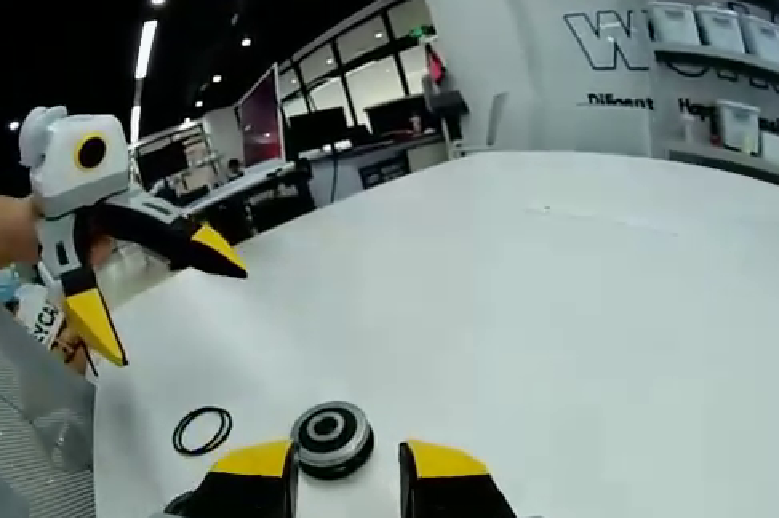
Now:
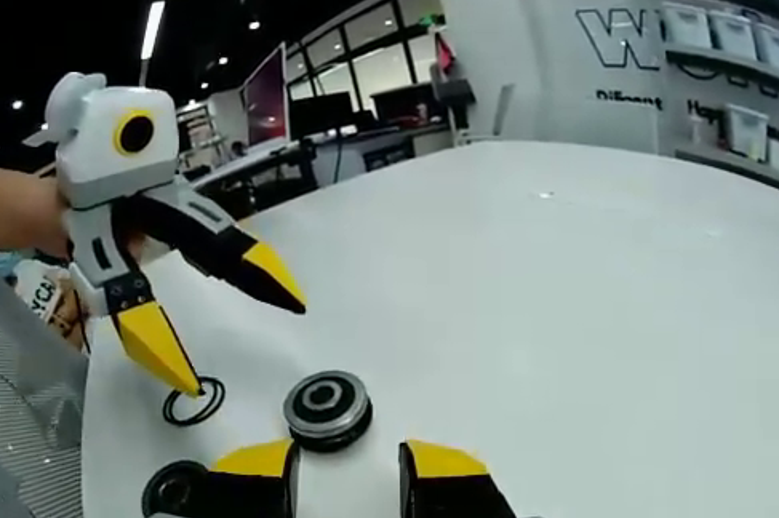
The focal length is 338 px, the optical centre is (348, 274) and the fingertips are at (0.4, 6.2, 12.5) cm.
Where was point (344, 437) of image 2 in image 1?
[347, 466]
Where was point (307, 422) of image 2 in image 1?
[312, 452]
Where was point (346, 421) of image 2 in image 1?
[349, 450]
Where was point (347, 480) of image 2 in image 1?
[350, 503]
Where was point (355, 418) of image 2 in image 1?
[358, 447]
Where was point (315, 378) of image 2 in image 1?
[319, 409]
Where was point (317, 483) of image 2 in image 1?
[320, 505]
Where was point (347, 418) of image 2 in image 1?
[350, 447]
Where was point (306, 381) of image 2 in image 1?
[310, 412]
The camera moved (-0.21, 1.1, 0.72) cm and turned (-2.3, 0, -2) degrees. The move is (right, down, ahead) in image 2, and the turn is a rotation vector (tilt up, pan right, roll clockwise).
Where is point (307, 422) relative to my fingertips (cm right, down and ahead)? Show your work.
In image 1: (312, 452)
Lens distortion: too large to triangulate
Estimated depth ≈ 14.5 cm
Right of the camera ≈ -1.9 cm
Down from the camera ≈ 6.9 cm
Offset = (right, down, depth) - fingertips = (-1.9, 6.9, 14.5) - (0.4, 6.2, 12.5) = (-2.3, 0.7, 2.0) cm
Would closing now pinch that exact spot? no
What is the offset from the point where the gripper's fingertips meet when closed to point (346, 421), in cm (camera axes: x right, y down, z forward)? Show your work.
In image 1: (349, 450)
Lens distortion: too large to triangulate
Estimated depth ≈ 14.2 cm
Right of the camera ≈ -0.1 cm
Down from the camera ≈ 6.6 cm
Offset = (right, down, depth) - fingertips = (-0.1, 6.6, 14.2) - (0.4, 6.2, 12.5) = (-0.5, 0.4, 1.7) cm
Would closing now pinch that exact spot? no
